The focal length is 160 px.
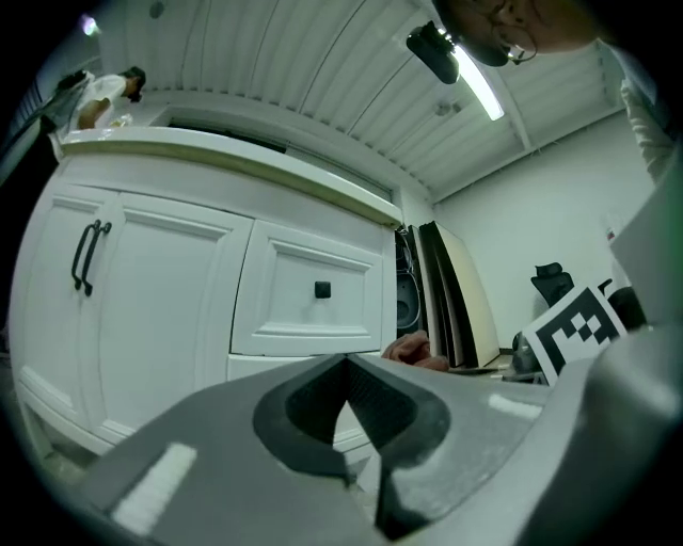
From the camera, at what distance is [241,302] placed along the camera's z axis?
0.227 meters

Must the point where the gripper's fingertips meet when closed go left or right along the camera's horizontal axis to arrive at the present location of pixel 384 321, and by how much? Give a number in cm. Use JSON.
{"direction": "right", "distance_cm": 9.1}

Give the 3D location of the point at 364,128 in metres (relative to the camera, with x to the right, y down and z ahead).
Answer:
(0.297, -1.975, 1.743)

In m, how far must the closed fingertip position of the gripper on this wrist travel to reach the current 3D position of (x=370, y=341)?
0.247

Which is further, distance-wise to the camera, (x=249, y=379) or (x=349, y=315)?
(x=349, y=315)

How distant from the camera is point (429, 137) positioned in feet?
5.414

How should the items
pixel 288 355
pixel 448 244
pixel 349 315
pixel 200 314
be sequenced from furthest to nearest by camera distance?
pixel 448 244 → pixel 349 315 → pixel 288 355 → pixel 200 314

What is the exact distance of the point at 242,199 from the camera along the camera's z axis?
25.6 centimetres

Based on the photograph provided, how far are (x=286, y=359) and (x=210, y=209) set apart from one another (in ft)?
0.950

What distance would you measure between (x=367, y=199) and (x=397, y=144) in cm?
240.0

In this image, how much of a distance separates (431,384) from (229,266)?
28.6cm

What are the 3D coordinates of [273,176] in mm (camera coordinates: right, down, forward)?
(-138, -194, 280)

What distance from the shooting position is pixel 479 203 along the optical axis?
2.027 m

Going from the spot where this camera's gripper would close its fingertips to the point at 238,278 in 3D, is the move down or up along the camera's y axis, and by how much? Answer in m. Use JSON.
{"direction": "up", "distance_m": 0.044}

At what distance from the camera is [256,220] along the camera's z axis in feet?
0.857

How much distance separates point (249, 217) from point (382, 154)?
2.672 metres

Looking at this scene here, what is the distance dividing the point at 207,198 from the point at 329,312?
31.2 cm

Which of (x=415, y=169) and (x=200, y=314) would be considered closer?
(x=200, y=314)

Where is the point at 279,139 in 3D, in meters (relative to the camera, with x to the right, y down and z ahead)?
(-0.832, -1.759, 1.665)

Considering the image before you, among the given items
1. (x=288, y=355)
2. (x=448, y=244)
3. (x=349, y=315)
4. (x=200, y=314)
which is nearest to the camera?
(x=200, y=314)

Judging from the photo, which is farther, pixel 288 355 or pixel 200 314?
pixel 288 355

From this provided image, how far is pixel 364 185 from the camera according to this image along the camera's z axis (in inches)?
87.08

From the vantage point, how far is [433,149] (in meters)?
1.826

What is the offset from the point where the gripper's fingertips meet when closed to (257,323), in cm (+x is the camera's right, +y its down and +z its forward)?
(-14.4, 2.8, 12.3)

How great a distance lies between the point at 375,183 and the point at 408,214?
2.425 ft

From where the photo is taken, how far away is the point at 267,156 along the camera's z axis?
0.842 ft

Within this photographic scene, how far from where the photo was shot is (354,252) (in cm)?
35.5
